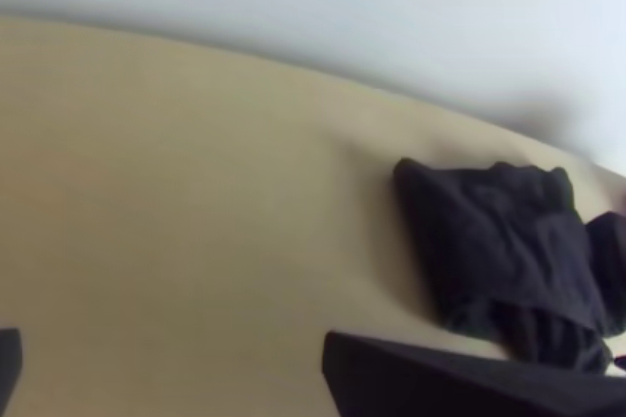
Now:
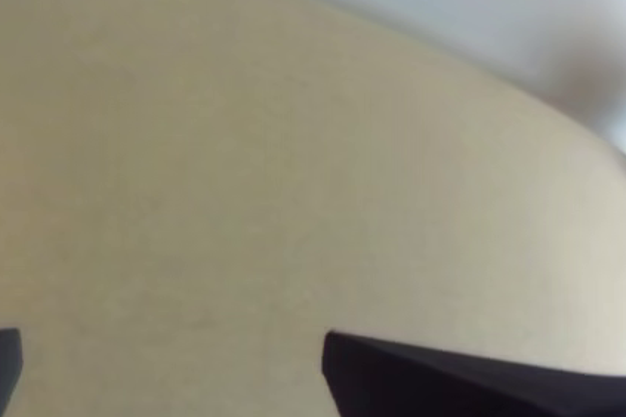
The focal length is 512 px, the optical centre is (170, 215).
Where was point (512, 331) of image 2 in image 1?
hidden
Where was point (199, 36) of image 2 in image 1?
[97, 115]
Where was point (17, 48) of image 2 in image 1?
out of view
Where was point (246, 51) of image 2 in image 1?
[143, 124]
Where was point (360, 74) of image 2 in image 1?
[265, 131]
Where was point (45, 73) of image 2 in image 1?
out of view
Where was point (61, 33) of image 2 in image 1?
out of view
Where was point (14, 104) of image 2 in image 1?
out of view
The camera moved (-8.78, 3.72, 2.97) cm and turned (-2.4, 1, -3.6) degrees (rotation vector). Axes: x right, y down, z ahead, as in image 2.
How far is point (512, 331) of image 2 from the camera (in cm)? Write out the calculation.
In image 1: hidden, so can't triangulate
Depth ≈ 32.4 cm
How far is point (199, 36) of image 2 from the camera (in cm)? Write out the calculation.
In image 1: (97, 115)
Lens distortion: too large to triangulate
Depth ≈ 39.8 cm
